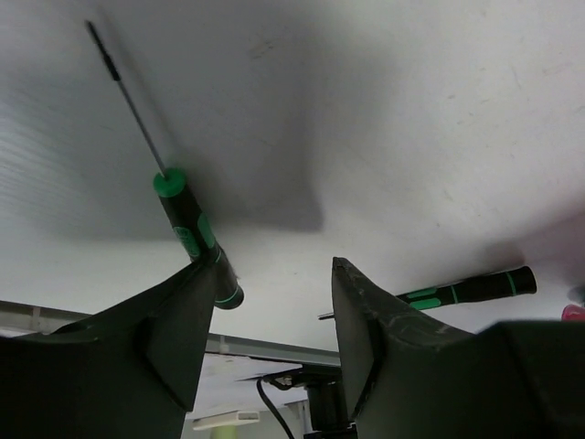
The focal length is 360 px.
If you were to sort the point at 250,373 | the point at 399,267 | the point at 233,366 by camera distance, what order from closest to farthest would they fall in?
1. the point at 399,267
2. the point at 233,366
3. the point at 250,373

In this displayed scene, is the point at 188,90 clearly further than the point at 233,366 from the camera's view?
No

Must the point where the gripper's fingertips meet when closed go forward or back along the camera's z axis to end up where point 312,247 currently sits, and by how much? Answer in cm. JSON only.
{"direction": "forward", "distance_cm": 2.5}

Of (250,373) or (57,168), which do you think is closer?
(57,168)

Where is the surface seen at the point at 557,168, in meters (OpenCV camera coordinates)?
(0.106, -0.021, 0.139)

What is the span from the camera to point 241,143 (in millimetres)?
109

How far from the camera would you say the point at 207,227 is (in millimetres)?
140

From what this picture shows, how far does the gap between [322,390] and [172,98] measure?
48.8 centimetres

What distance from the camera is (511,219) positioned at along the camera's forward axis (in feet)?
0.56

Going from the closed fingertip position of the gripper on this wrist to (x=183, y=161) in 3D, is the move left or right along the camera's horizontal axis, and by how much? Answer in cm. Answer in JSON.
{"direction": "left", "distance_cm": 2.7}

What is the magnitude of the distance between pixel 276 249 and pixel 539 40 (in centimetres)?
12.2

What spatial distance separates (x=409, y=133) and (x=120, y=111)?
0.09 meters

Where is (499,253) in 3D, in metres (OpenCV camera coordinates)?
(0.125, 0.018, 0.207)

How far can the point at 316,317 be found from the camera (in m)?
0.28

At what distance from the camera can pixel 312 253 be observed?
18.0cm

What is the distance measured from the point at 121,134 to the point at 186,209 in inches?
1.27

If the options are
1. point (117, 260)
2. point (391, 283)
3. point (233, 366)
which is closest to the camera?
point (117, 260)

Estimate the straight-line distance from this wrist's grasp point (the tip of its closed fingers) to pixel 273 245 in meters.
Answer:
0.02

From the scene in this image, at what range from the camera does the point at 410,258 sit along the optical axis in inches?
7.85

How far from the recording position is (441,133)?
0.11 meters

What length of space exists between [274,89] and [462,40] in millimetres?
48

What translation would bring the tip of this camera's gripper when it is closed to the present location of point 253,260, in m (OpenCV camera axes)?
(-0.011, 0.002, 0.030)

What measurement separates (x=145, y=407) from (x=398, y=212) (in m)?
0.12

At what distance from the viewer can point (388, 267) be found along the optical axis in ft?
0.68

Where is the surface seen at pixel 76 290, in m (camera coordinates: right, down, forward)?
(-0.110, 0.035, 0.187)

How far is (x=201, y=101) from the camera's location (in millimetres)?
93

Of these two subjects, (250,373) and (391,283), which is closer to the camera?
(391,283)
